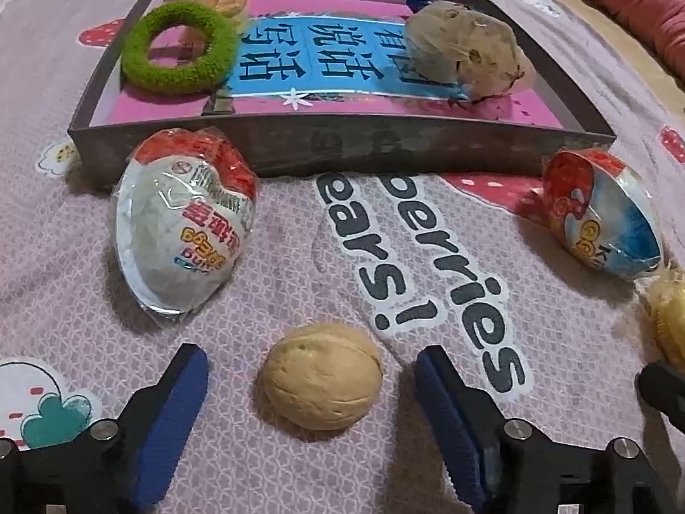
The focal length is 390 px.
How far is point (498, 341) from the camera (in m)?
0.131
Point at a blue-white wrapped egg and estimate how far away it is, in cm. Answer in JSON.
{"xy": [604, 213], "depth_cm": 12.9}
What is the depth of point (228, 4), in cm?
23.2
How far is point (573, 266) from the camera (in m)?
0.152
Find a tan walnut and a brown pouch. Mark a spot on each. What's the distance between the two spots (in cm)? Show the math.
Tan walnut: at (319, 375), depth ≈ 10.1 cm
Brown pouch: at (467, 48), depth ≈ 19.2 cm
Difference in the image plane ≈ 17.2 cm
Depth difference = 19.2 − 10.1 = 9.1 cm
Straight-line distance = √(difference in the image plane² + depth difference²) = √(17.2² + 9.1²) = 19.5 cm
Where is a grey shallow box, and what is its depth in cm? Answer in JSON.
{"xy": [385, 144], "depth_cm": 17.3}
